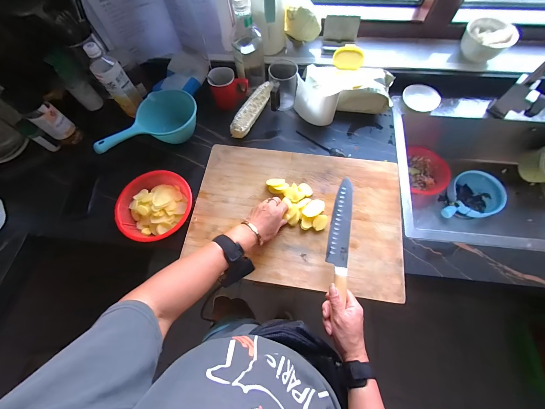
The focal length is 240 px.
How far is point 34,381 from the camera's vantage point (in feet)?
0.608

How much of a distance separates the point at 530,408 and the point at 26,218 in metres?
2.110

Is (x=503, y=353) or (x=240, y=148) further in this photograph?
(x=503, y=353)

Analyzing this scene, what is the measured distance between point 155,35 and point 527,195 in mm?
1318

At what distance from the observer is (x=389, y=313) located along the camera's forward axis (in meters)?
2.028

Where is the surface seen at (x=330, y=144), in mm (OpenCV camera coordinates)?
(161, -168, 659)

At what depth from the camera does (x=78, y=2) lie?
609mm

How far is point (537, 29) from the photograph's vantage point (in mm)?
628

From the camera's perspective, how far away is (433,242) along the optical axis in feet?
1.814

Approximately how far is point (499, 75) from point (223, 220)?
2.820 ft

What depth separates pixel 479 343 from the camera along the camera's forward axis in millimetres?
1391

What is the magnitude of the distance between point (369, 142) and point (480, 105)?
0.363 meters

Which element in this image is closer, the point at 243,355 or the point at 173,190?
the point at 243,355

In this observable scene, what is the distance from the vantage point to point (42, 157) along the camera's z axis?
2.201 ft

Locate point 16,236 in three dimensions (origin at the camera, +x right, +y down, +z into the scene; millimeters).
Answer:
(-655, 82, 603)

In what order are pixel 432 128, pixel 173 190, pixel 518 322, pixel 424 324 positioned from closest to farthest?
pixel 173 190 → pixel 432 128 → pixel 518 322 → pixel 424 324

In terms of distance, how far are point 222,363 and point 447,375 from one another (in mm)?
1936

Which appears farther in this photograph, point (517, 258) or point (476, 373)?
point (476, 373)

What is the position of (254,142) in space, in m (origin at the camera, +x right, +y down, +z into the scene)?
(-0.053, -0.183, 0.693)

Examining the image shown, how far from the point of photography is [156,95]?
2.123 feet

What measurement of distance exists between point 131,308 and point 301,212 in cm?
37.6

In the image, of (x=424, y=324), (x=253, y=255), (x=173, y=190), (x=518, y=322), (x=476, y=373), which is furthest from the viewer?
(x=424, y=324)

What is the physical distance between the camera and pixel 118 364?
22.3cm
